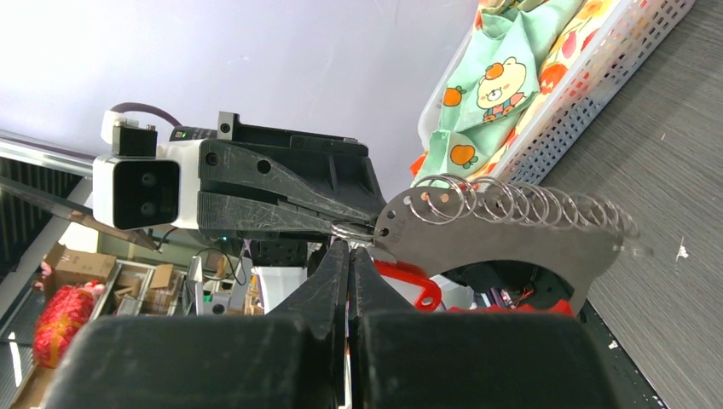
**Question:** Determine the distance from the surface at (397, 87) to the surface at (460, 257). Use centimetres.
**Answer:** 52.1 cm

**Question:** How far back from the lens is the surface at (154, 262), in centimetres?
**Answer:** 393.7 cm

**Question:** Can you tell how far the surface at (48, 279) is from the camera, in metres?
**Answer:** 3.409 m

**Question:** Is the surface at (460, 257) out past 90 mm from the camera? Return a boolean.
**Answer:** true

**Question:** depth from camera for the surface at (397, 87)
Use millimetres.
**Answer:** 629 mm

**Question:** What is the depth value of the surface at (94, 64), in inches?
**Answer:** 21.6 in

